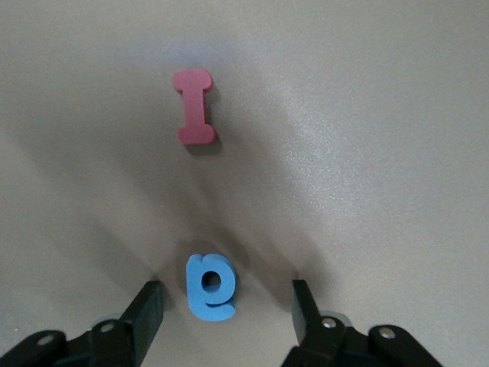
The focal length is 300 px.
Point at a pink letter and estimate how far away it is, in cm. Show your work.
Position in the image: (192, 83)
Endpoints: (191, 69), (197, 144)
Size in pixels = √((197 − 191)² + (144 − 69)²) = 75 px
Real size ≈ 3.2 cm
Distance = focal length × real size ÷ size in pixels = 300 × 3.2 ÷ 75 = 12.8 cm
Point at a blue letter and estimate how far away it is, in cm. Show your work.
Position in the image: (211, 302)
Endpoints: (211, 254), (211, 320)
Size in pixels = 320 − 254 = 66 px
Real size ≈ 3.3 cm
Distance = focal length × real size ÷ size in pixels = 300 × 3.3 ÷ 66 = 15.0 cm
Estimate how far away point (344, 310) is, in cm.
15.5
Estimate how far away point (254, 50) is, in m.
0.13
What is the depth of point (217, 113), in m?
0.14
